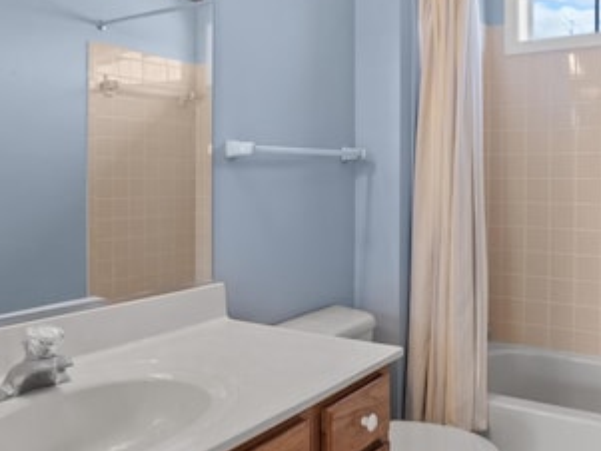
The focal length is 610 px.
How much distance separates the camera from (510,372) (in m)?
2.85

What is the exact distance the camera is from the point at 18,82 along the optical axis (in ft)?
4.29

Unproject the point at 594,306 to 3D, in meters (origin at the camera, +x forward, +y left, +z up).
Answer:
(2.71, -1.33, -0.36)

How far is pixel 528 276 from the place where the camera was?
2878 millimetres

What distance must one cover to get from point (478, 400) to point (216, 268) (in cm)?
111

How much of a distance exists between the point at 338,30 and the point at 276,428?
1575mm

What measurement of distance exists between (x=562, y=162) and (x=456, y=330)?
1069mm

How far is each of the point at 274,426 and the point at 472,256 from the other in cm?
136

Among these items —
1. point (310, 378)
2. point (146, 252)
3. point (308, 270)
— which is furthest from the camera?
point (308, 270)

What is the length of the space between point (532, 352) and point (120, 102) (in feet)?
7.18

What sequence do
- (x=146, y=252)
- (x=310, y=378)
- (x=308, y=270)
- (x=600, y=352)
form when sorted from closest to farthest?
(x=310, y=378) → (x=146, y=252) → (x=308, y=270) → (x=600, y=352)

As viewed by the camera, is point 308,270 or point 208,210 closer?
point 208,210

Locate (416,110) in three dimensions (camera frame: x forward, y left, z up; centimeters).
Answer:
(233, -45, 45)

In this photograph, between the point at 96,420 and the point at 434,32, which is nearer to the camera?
the point at 96,420

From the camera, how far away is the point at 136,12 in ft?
5.06

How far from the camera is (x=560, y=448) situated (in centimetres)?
218

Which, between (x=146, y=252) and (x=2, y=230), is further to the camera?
(x=146, y=252)

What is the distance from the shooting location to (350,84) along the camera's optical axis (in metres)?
2.33

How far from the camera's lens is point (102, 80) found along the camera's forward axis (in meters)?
1.47

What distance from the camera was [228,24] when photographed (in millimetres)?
1789

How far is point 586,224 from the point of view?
271 centimetres

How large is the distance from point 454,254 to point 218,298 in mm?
905

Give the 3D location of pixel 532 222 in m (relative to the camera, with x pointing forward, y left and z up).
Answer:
(2.85, -1.11, 0.02)
